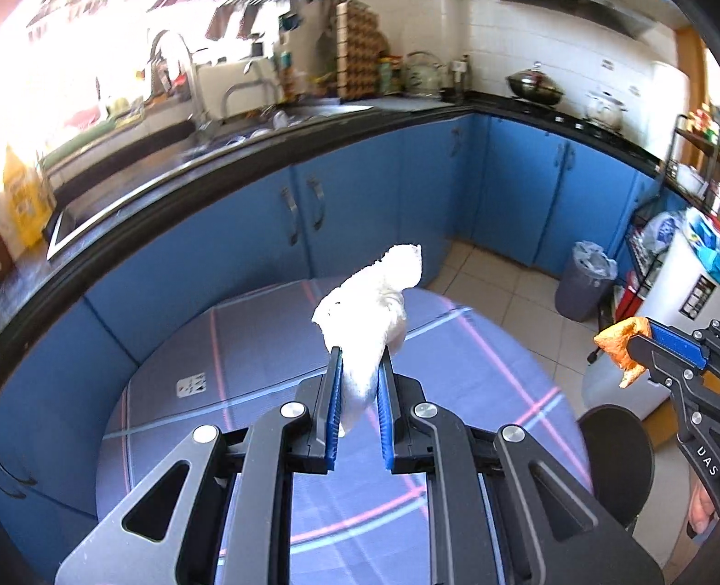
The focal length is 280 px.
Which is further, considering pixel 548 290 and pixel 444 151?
pixel 548 290

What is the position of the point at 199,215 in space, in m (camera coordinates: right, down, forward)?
(-0.217, -0.104, 0.330)

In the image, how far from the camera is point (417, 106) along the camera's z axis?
742 millimetres

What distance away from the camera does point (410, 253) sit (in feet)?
0.438

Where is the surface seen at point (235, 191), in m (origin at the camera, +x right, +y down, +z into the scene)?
(-0.180, -0.145, 0.363)

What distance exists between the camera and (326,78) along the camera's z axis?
87.4 cm

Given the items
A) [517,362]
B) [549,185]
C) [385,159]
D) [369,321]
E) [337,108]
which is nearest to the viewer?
[369,321]

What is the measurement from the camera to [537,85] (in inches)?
32.72

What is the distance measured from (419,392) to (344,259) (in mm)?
594

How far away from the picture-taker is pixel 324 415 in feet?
0.257

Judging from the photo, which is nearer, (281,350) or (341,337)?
(341,337)

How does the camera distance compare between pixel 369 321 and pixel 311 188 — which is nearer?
pixel 369 321

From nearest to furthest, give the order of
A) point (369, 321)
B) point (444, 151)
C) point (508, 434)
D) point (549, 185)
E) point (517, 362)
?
1. point (508, 434)
2. point (369, 321)
3. point (517, 362)
4. point (444, 151)
5. point (549, 185)

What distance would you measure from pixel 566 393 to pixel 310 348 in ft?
3.436

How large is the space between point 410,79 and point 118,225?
146.1 centimetres

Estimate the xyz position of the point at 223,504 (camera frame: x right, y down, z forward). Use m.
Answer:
(-0.037, 0.058, 0.054)

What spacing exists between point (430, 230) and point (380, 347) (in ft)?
3.352

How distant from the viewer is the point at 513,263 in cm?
141.4

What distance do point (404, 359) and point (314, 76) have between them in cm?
111.7

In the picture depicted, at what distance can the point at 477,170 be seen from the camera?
123.8 centimetres

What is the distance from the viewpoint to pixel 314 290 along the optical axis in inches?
16.13

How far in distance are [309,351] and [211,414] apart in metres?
0.143

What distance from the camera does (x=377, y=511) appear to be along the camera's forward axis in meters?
0.199
